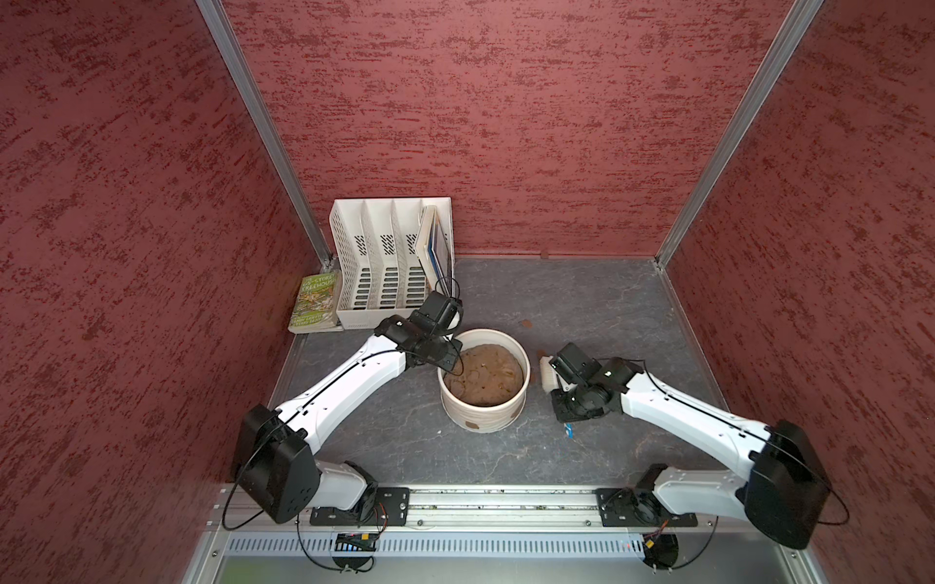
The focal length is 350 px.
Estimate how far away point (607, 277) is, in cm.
119.1
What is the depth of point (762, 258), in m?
0.841
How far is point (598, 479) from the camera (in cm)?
79.6
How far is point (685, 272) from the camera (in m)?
1.154
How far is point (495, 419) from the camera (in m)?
0.772
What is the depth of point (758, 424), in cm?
45.5
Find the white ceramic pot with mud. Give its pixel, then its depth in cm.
(484, 391), 80.8 cm
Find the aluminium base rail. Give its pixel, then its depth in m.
(549, 513), 0.754 m
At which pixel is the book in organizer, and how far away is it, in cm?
(433, 249), 91.0 cm
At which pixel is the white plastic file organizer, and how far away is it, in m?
(379, 274), 1.176 m
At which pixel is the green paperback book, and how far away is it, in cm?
(316, 309), 104.4 cm
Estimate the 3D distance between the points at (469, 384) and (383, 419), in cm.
24.9
